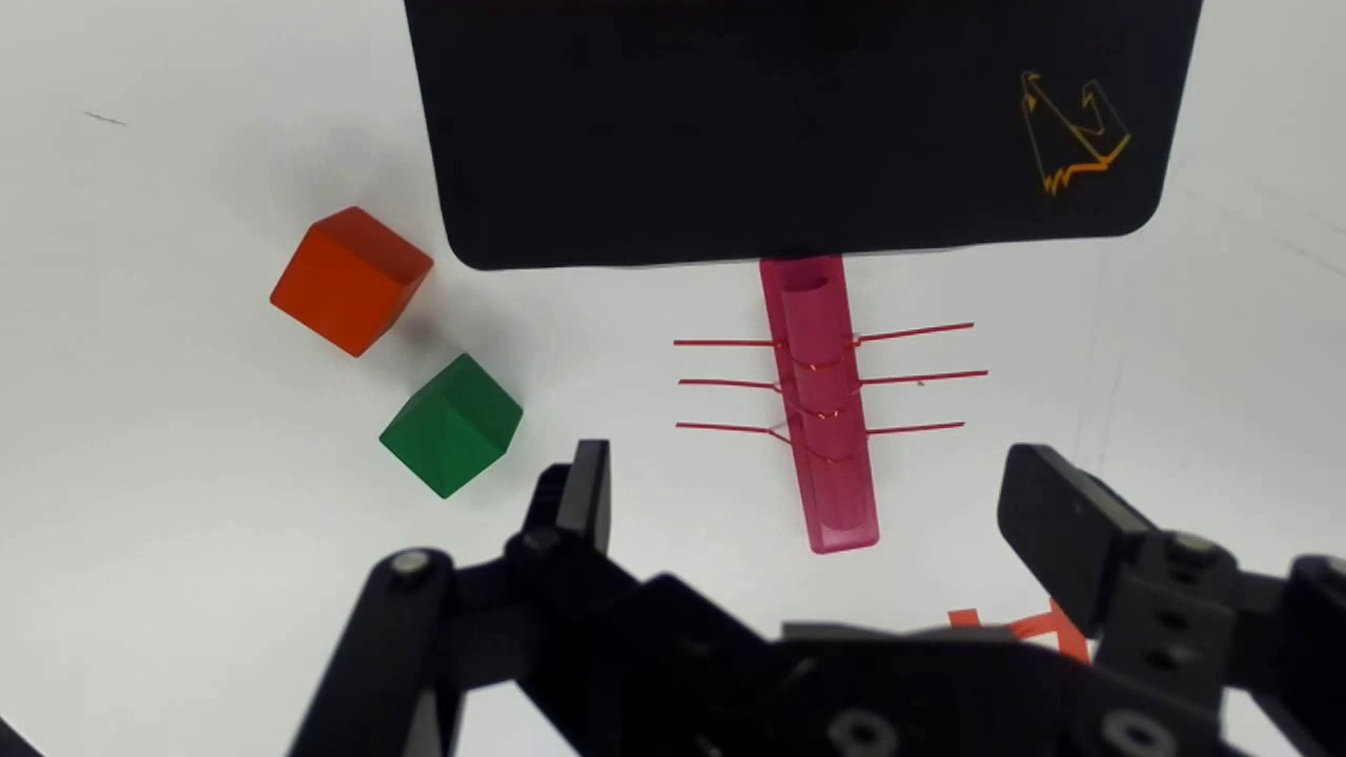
1. The red block located at (358, 269) would fall on which page of a book spread, right or left, if the image is printed mirrored? Format: JSON
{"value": "right"}
2. I want a half-size crop that excludes the smooth green cube located at (450, 429). Which half do I discard, right or left? Format: JSON
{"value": "left"}
3. When handing tools across in bottom-to-top image order, which of the red block located at (358, 269) or the smooth green cube located at (450, 429) passes over first? Format: JSON
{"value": "the smooth green cube"}
4. If this photo were printed as a transparency, would the red block located at (358, 269) appear on the right or left when viewed face-up? Format: JSON
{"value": "left"}
